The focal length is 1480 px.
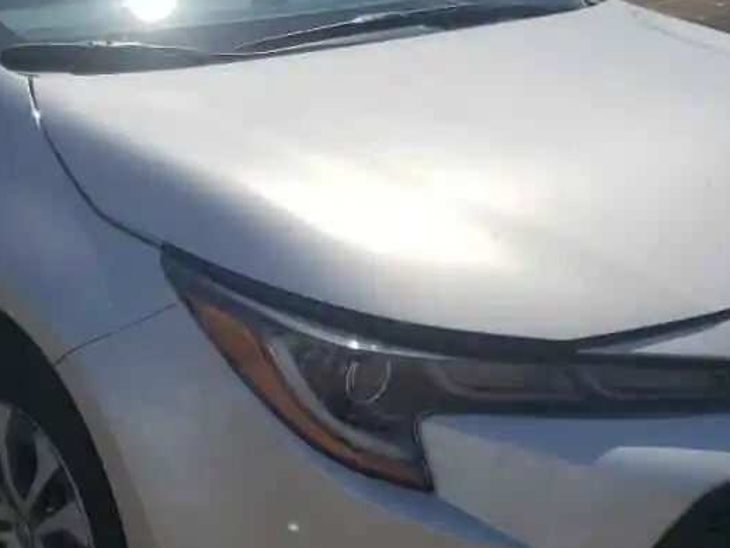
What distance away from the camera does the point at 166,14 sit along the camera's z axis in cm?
298

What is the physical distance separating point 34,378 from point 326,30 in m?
1.00

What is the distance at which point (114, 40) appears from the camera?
2.84 metres

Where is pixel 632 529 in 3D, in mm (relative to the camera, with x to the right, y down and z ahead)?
(354, 339, 2013)

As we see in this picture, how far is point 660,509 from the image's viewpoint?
2017mm

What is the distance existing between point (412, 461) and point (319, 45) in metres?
1.15

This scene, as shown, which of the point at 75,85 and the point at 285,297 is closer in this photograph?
the point at 285,297

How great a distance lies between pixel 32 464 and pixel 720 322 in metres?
1.19

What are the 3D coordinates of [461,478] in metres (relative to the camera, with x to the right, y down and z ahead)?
(0.13, 0.28, 2.04)

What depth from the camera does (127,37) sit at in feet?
9.41

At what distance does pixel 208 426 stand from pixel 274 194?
0.37m

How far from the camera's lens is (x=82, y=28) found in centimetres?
288

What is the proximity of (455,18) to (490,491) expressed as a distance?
1.47m

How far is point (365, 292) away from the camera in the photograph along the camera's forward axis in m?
2.10

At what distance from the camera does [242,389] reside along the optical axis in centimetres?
213

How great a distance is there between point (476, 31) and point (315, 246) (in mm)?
1160

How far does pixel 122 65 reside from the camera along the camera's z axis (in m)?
2.72

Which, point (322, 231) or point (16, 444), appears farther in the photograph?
point (16, 444)

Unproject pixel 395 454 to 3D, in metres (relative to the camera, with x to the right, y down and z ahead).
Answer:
(0.04, 0.25, 2.07)

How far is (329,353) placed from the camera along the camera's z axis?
2.09 m
